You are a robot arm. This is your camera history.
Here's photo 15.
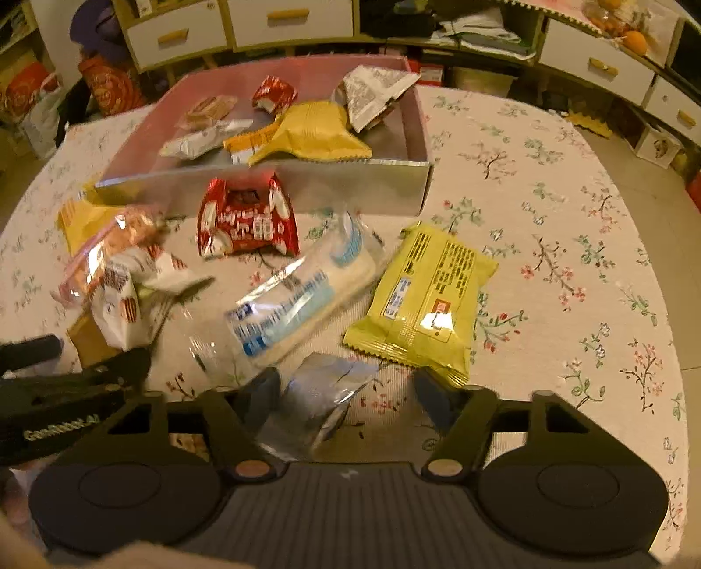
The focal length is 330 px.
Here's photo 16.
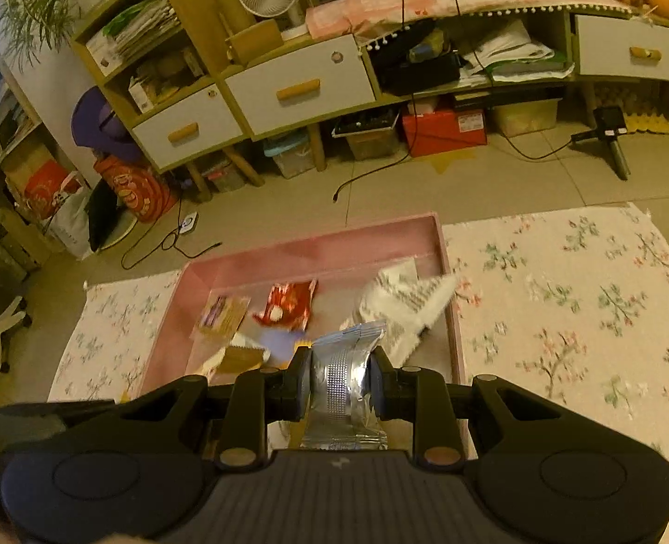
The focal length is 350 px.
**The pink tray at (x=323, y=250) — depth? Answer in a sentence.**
From the lens, the pink tray at (x=323, y=250) is about 12.3 inches away.

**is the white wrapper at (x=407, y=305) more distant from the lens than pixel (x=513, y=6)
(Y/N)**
N

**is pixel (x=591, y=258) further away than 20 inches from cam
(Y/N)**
N

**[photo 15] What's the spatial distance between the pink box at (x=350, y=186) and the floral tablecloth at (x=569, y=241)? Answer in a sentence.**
From the pink box at (x=350, y=186) to the floral tablecloth at (x=569, y=241) it is 6.9 inches.

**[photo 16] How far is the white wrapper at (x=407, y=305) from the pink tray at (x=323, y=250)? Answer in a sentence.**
The direct distance between the white wrapper at (x=407, y=305) and the pink tray at (x=323, y=250) works out to 4.7 inches.

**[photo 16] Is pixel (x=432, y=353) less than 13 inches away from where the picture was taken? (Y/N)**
Y

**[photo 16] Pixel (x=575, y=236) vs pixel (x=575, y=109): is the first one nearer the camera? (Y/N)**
Y

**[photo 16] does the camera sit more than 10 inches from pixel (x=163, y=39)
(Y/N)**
Y

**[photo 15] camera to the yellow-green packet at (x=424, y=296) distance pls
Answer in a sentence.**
The yellow-green packet at (x=424, y=296) lies at roughly 6.4 inches from the camera.

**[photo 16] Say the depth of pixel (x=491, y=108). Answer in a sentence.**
The distance from the camera to pixel (x=491, y=108) comes out to 32.7 inches.

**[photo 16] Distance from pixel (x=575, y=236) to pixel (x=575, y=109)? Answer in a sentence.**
The Euclidean distance from pixel (x=575, y=109) to pixel (x=575, y=236) measures 37.1 inches.

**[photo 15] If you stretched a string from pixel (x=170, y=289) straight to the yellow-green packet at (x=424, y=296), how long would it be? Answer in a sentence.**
From pixel (x=170, y=289) to the yellow-green packet at (x=424, y=296) it is 5.6 inches.

